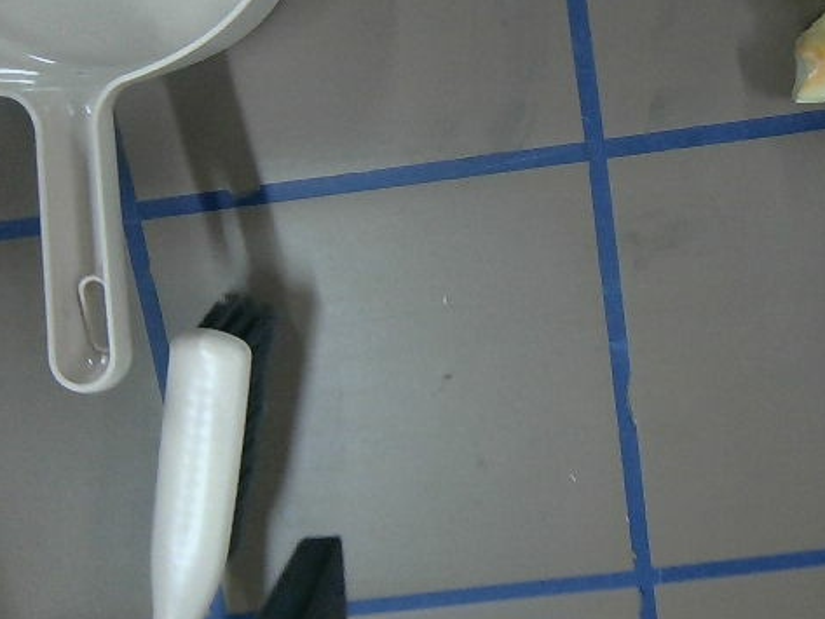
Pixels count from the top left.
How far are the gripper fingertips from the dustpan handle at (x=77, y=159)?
about 11.8 inches

